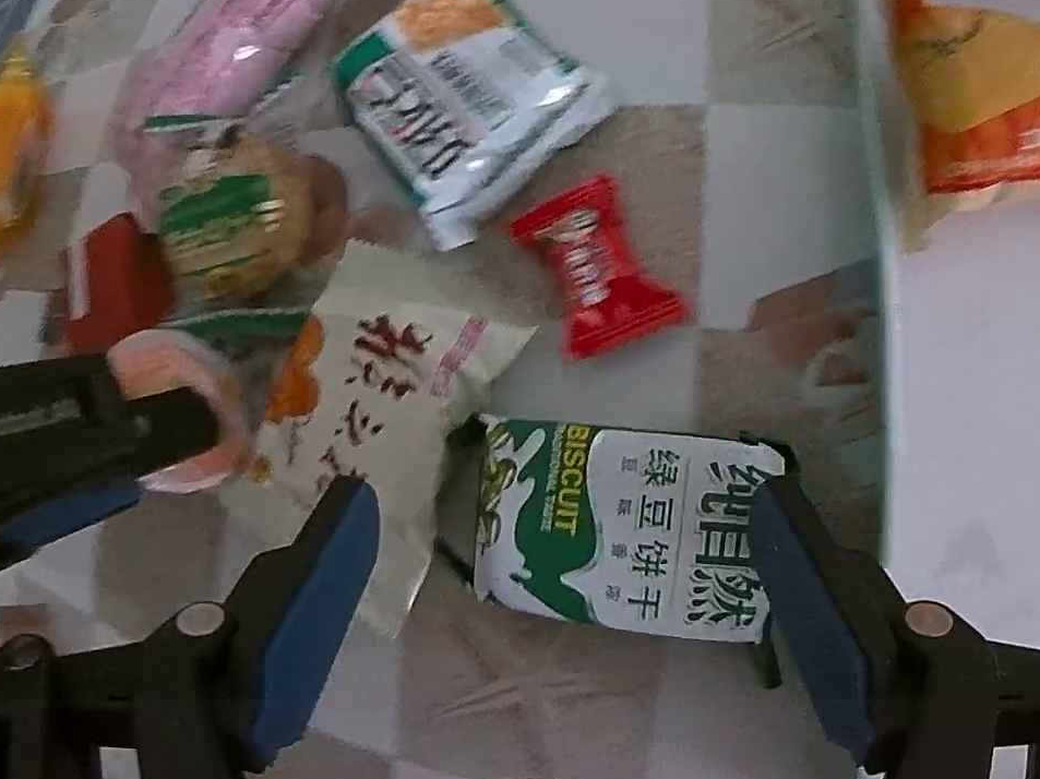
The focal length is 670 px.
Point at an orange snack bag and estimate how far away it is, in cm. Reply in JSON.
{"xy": [1037, 96], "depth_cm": 11.1}
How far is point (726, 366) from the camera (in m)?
0.152
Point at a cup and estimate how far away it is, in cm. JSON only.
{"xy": [222, 410], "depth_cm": 16.4}
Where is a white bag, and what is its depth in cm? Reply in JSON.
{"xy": [382, 402], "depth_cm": 15.3}
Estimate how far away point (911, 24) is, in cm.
12.3
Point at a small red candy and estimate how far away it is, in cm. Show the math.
Location: (595, 265)
Edge pixels: (562, 192), (633, 342)
Size in pixels = √((633 − 562)² + (342 − 192)²) = 166 px
Real size ≈ 4.1 cm
Distance = focal length × real size / size in pixels = 670 × 4.1 / 166 = 16.5 cm
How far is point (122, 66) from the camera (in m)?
0.263
